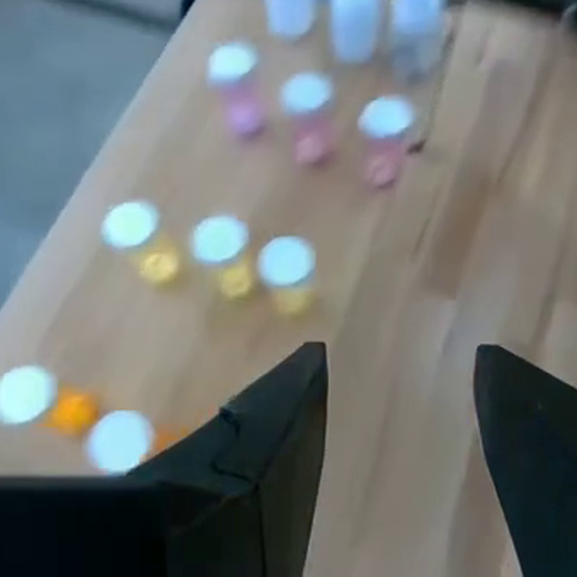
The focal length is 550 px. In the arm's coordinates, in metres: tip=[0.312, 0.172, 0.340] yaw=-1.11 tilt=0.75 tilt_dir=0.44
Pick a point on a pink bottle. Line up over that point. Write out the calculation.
Pink bottle: pixel (385, 119)
Where the gripper would land: (368, 476)
Gap right in the picture ≈ 0.007 m
Gap up in the picture ≈ 0.180 m
Picture right, in the arm's axes = (cos(yaw), sin(yaw)) = (cos(-1.11), sin(-1.11)) = (0.445, -0.896)
Picture up, in the arm's axes = (-sin(yaw), cos(yaw)) = (0.896, 0.445)
Move = gap right * picture right + gap up * picture up = 0.007 * (0.445, -0.896) + 0.180 * (0.896, 0.445) = (0.164, 0.074) m
Target = tip + move = (0.312, 0.172) + (0.164, 0.074) = (0.476, 0.246) m
Distance to move = sqrt(0.164^2 + 0.074^2) = 0.180 m
Lined up before the move (within 0.02 m)? 0.180 >= 0.02, so no
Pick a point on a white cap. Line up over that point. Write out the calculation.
White cap: pixel (26, 388)
Where the gripper would land: (368, 476)
Gap right in the picture ≈ -0.159 m
Gap up in the picture ≈ 0.025 m
Picture right, in the arm's axes = (cos(yaw), sin(yaw)) = (cos(-1.11), sin(-1.11)) = (0.445, -0.896)
Picture up, in the arm's axes = (-sin(yaw), cos(yaw)) = (0.896, 0.445)
Move = gap right * picture right + gap up * picture up = -0.159 * (0.445, -0.896) + 0.025 * (0.896, 0.445) = (-0.048, 0.154) m
Target = tip + move = (0.312, 0.172) + (-0.048, 0.154) = (0.264, 0.326) m
Distance to move = sqrt((-0.048)^2 + 0.154^2) = 0.161 m
Lined up before the move (within 0.02 m)? 0.161 >= 0.02, so no
